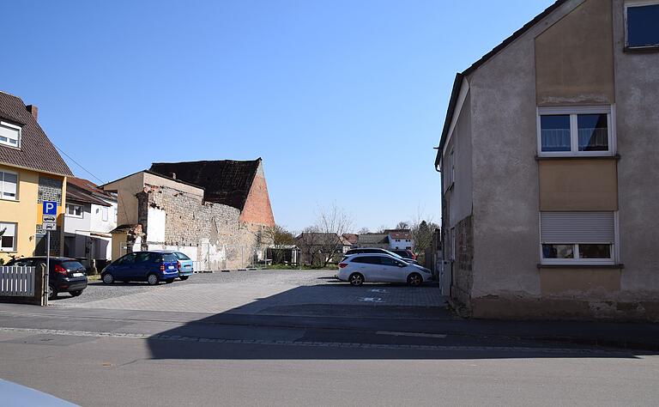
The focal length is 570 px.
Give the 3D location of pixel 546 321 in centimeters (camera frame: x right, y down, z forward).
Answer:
(526, 287, 1391)

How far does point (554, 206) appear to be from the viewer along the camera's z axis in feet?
46.4

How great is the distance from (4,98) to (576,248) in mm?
31932

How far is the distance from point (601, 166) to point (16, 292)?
58.2ft

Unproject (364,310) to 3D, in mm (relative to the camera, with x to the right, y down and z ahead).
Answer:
(1027, 3156, 16922)

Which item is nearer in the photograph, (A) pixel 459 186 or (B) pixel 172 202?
(A) pixel 459 186

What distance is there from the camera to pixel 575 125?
568 inches

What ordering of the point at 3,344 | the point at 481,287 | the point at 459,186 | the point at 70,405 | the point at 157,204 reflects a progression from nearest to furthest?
the point at 70,405, the point at 3,344, the point at 481,287, the point at 459,186, the point at 157,204

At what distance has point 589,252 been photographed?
14.1 m

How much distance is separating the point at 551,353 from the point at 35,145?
3078cm

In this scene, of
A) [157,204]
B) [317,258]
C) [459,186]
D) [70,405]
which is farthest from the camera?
[317,258]

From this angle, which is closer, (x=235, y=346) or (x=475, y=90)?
(x=235, y=346)

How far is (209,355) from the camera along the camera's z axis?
9875mm

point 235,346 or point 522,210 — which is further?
point 522,210

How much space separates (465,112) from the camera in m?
16.0

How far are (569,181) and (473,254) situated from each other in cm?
296

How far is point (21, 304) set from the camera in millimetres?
18125

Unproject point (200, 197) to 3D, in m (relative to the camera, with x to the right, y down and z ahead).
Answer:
(-9.96, -0.43, 44.19)

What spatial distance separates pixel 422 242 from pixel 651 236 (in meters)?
41.2

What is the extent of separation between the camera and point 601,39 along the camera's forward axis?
1434cm

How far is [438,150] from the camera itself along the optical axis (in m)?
25.5

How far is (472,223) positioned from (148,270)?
17122 millimetres

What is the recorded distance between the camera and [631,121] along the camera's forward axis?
14.1 meters
